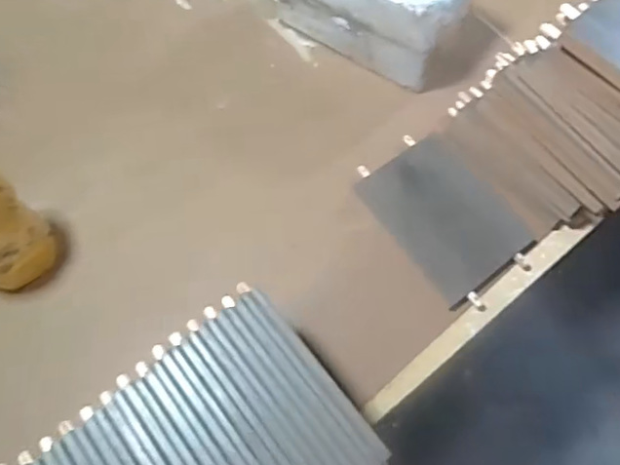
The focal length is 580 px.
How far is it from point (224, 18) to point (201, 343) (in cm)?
43.3

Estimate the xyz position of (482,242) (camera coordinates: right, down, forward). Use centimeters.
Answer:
(17.1, 0.9, 56.8)

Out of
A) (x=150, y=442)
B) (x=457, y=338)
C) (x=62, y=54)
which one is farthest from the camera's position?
(x=62, y=54)

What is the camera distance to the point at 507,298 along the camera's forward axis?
0.571m

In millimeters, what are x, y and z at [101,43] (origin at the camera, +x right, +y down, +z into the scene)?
(-246, -226, 697)

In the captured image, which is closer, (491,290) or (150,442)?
(150,442)

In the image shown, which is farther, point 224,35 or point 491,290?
point 224,35

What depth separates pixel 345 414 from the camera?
0.423 m

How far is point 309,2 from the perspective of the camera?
2.073ft

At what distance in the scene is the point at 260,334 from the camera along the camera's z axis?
1.459 feet

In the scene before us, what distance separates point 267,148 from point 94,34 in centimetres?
25.4

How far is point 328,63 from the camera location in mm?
675

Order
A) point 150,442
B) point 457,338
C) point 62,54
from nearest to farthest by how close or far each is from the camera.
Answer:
point 150,442
point 457,338
point 62,54

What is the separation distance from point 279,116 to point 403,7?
0.631 feet

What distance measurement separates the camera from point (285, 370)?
43.6 centimetres

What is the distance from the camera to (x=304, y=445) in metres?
0.419

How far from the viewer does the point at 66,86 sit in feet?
2.201

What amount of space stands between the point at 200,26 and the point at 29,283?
34.6 centimetres

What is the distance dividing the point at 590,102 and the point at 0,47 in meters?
0.632

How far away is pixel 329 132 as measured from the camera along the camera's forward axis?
2.168 ft

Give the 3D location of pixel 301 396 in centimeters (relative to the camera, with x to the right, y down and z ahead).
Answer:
(-0.5, 11.6, 43.1)

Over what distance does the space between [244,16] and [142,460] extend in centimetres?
50.7
